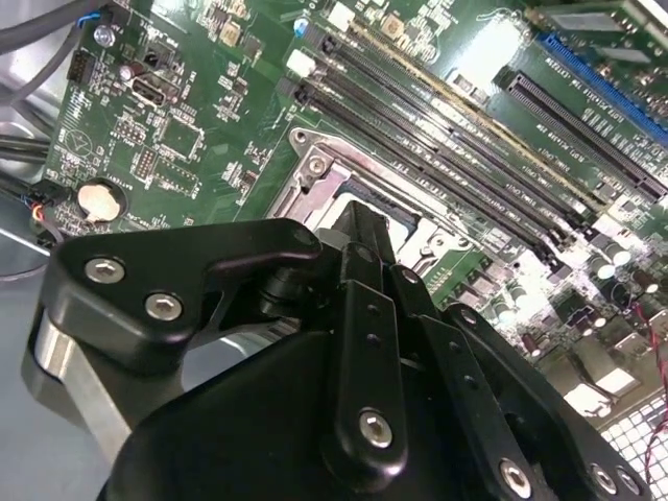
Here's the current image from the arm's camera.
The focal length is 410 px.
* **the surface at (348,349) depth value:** 3.0 in
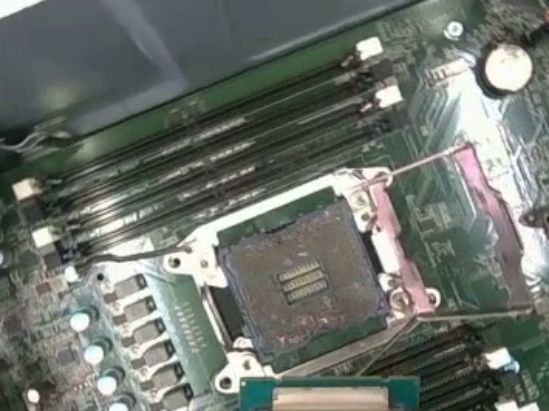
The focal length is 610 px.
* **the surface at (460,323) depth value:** 10.2 in
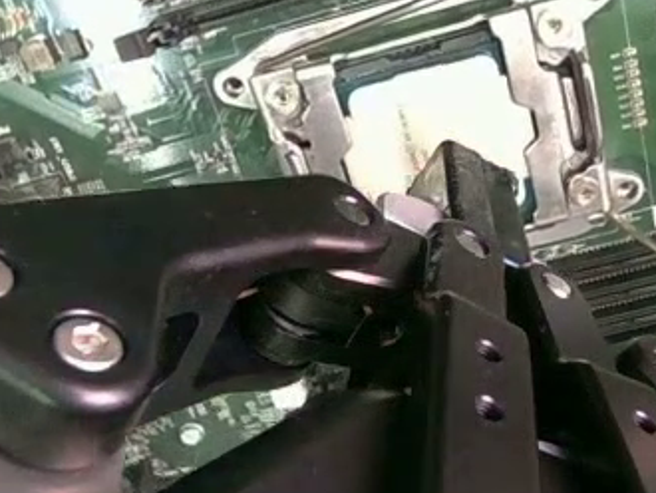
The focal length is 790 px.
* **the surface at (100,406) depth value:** 2.7 in
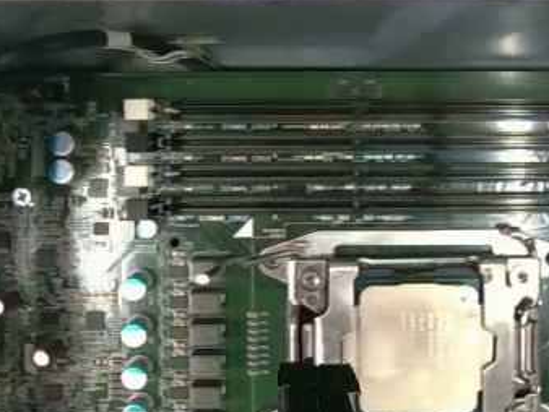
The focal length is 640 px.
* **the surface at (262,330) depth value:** 8.7 in
